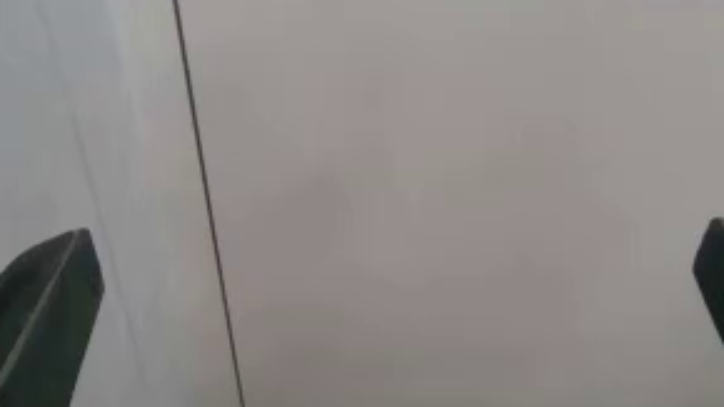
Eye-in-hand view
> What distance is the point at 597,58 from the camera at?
Roughly 46.4 cm
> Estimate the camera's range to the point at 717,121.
Roughly 49.0 cm
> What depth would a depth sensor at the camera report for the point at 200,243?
Roughly 52.9 cm
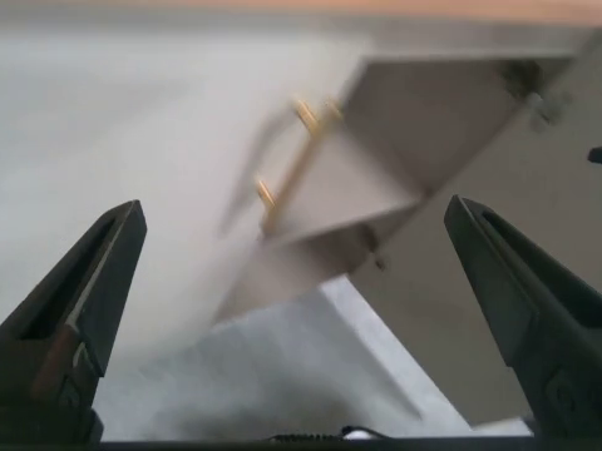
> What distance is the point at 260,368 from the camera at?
Roughly 87.1 cm
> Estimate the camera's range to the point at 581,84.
Roughly 54.0 cm
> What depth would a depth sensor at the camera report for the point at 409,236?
Roughly 82.2 cm
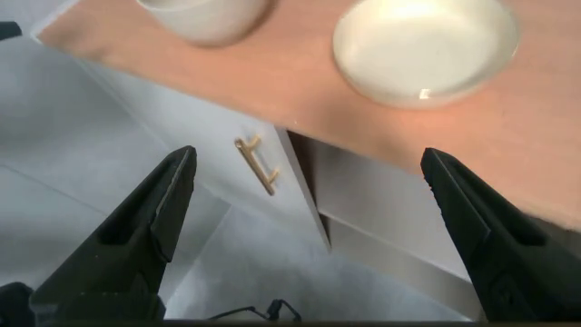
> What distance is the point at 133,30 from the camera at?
Roughly 47.3 cm
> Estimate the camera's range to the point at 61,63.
Roughly 55.7 cm
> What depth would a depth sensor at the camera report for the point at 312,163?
Roughly 67.0 cm
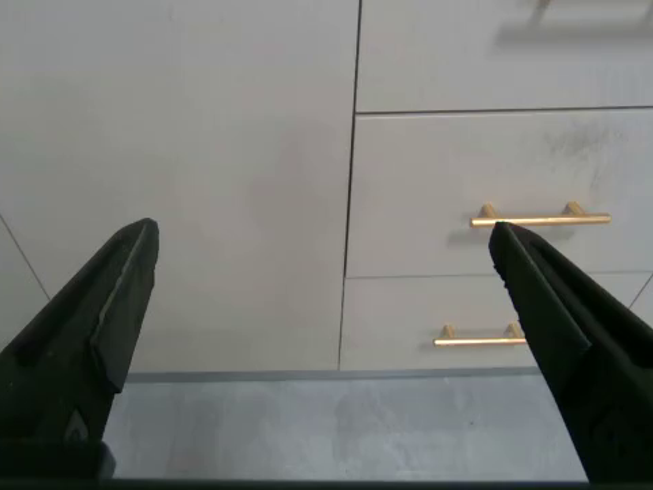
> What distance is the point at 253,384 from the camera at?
Roughly 77.0 cm
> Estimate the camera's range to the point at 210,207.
Roughly 53.5 cm
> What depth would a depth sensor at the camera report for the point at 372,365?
Roughly 81.5 cm
